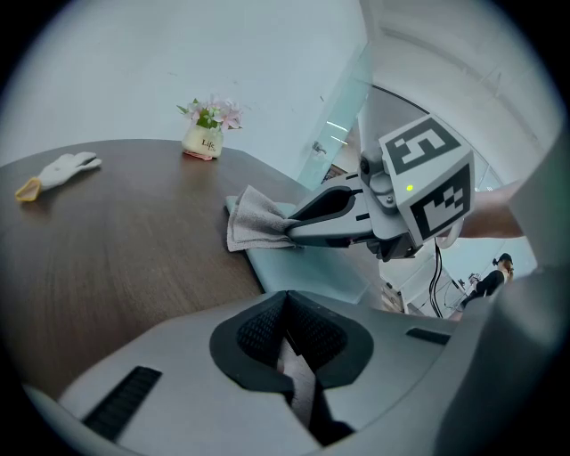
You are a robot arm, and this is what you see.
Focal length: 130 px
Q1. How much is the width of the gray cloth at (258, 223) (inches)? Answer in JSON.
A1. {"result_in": 3.0}

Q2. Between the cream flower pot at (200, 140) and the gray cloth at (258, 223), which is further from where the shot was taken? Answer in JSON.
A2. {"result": "cream flower pot"}

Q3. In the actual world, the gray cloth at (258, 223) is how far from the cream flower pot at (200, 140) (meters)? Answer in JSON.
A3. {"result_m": 0.371}

